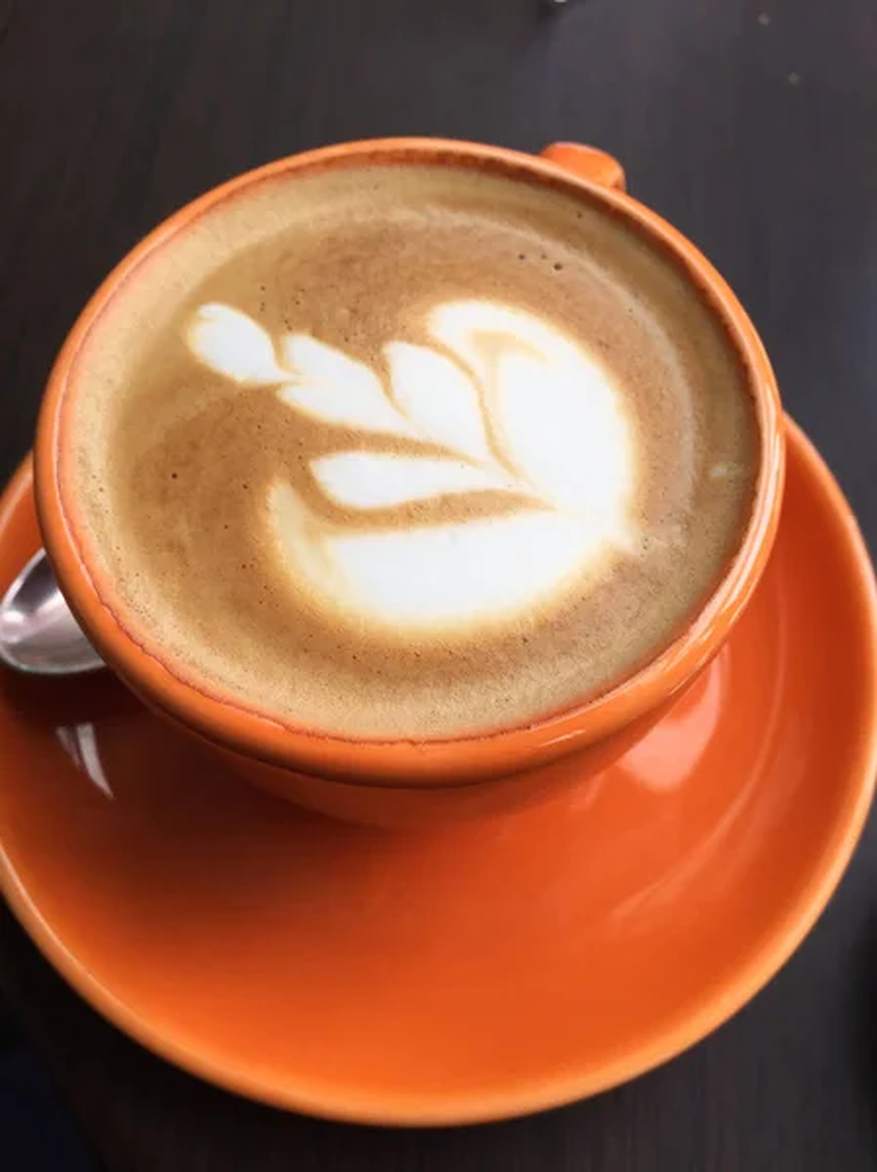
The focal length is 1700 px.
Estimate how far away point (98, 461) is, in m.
0.24
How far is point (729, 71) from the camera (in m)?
0.36
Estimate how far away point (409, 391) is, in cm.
25.0
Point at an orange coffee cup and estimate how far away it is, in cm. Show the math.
Position in the image: (428, 760)
Edge pixels: (223, 754), (715, 274)
Apparent span = √((715 - 223)² + (754 - 274)²) = 687 px
Physical span ≈ 8.9 cm
Depth = focal length × physical span / apparent span = 1700 × 8.9 / 687 = 22.0 cm
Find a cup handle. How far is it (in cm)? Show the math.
Position in the image: (586, 165)
Edge pixels: (545, 147), (626, 180)
Apparent span = √((626 - 545)² + (180 - 147)²) = 87 px
Physical span ≈ 1.4 cm
Depth = focal length × physical span / apparent span = 1700 × 1.4 / 87 = 27.4 cm
